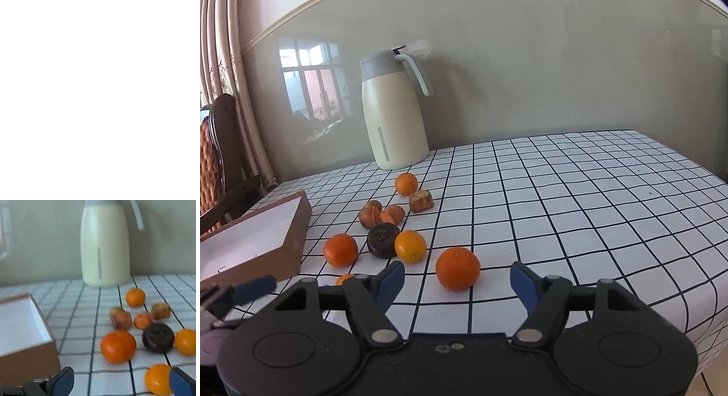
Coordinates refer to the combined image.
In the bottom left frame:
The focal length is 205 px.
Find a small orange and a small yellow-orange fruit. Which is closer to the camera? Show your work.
Small orange: pixel (135, 297), depth ≈ 38.8 cm
Small yellow-orange fruit: pixel (157, 379), depth ≈ 18.5 cm
Depths: 18.5 < 38.8
Answer: small yellow-orange fruit
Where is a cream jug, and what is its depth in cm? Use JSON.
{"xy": [104, 242], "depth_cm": 47.5}
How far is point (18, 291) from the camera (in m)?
0.546
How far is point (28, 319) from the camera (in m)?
0.352
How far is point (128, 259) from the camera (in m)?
0.533
